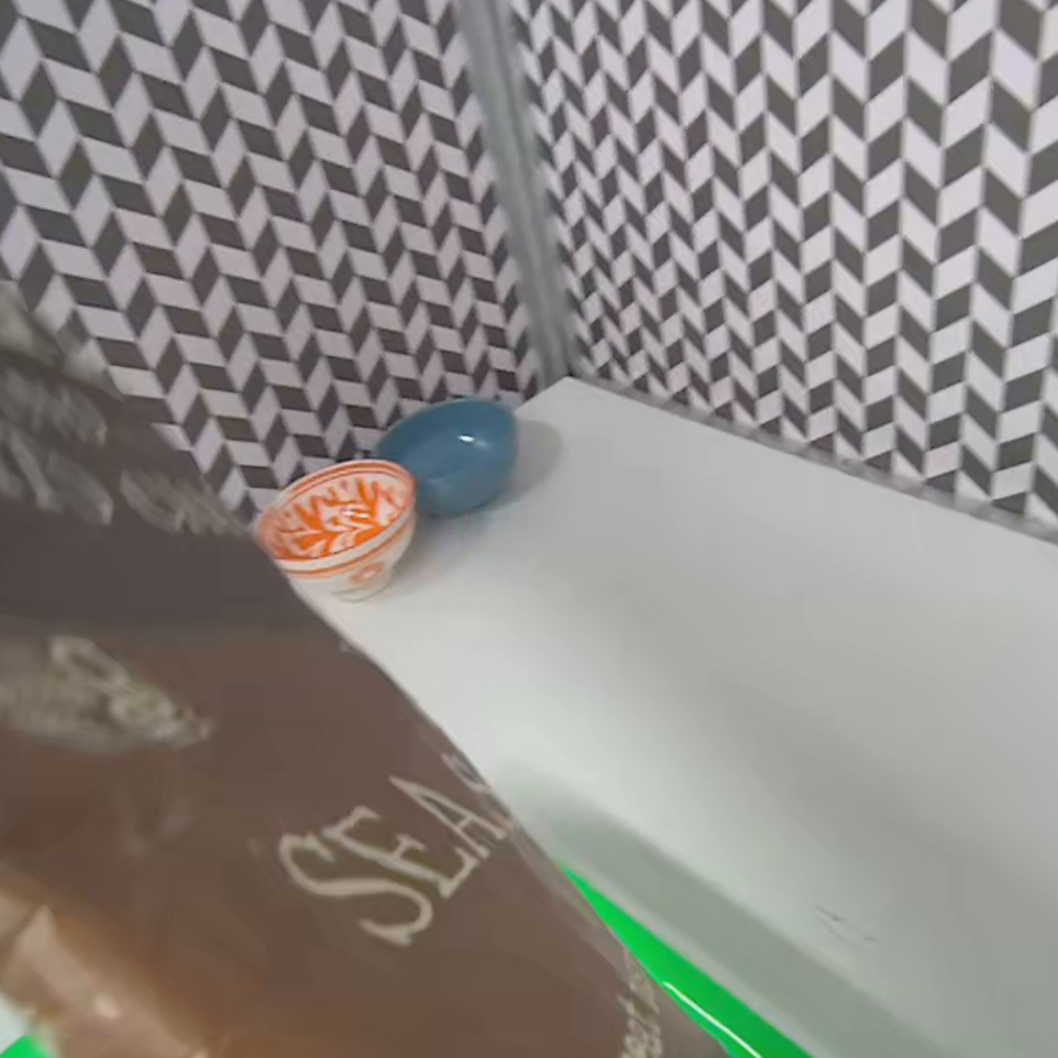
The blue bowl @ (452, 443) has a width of 8.9 centimeters.
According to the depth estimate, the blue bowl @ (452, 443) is 71.8 centimeters from the camera.
